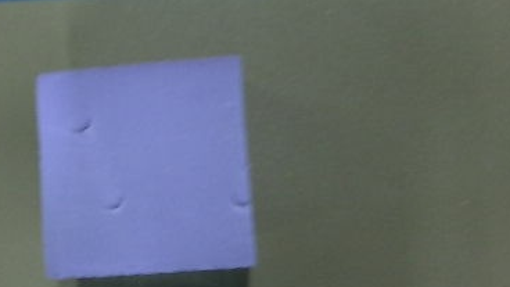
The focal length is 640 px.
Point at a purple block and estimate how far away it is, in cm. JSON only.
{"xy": [142, 142], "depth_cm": 18.5}
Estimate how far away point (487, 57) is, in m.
0.23
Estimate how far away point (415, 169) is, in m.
0.23
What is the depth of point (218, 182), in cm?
18.1
